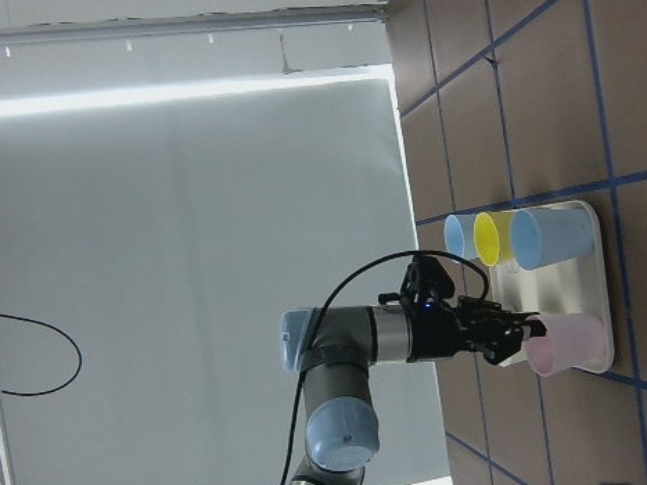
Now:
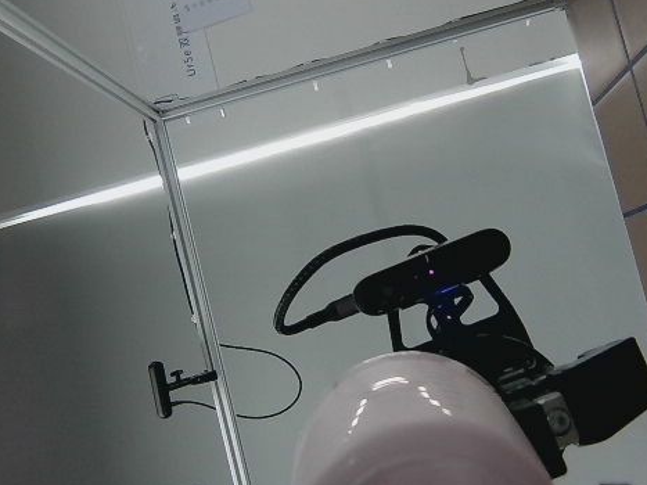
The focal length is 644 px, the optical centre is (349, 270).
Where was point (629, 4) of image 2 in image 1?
[443, 32]
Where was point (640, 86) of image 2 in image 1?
[443, 108]
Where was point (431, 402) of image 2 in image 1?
moved
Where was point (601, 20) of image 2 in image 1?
[416, 40]
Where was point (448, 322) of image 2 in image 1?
moved
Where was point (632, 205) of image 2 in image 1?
[424, 215]
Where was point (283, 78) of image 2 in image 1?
[94, 31]
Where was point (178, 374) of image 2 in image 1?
out of view
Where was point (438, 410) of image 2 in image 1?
moved
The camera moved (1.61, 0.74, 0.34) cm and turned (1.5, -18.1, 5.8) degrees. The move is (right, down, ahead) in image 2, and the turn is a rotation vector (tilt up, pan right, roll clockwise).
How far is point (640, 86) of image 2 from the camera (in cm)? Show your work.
In image 1: (443, 108)
Lens distortion: small
With the camera's turn undone = (443, 108) rotated by (-1.5, 18.1, -5.8) degrees = (648, 90)
Shift in x = 648 − 640 = 8 px, too small to triangulate
Depth ≈ 108.0 cm
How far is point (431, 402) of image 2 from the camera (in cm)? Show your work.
In image 1: it moved, so can't triangulate
Depth ≈ 14.5 cm
